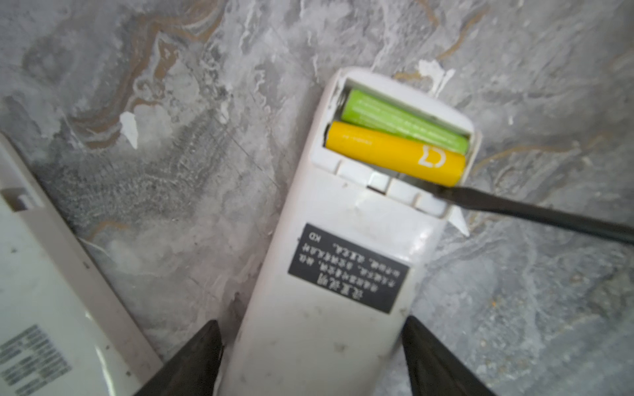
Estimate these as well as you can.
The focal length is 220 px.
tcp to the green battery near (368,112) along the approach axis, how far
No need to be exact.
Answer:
About 13 mm.
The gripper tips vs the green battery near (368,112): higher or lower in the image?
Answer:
Lower.
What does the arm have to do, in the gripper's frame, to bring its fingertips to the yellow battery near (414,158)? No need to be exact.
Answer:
Right 33 mm, then up 69 mm, then forward 6 mm.
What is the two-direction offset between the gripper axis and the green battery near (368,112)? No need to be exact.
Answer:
Right 19 mm, then up 81 mm.
